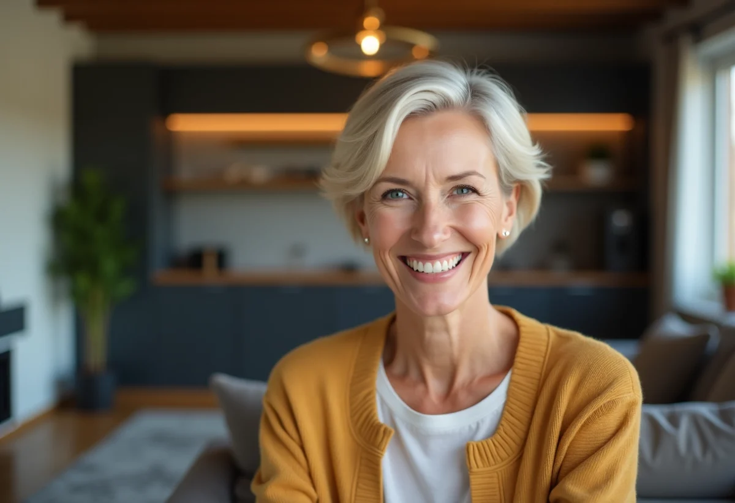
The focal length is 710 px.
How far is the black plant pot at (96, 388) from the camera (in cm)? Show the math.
Edge pixels: (101, 372), (101, 410)
Physical size ~ 28.5 cm
Size in the image = 410 - 372 = 38 px
Depth = focal length * physical size / size in the image = 710 * 28.5 / 38 = 532.5 cm
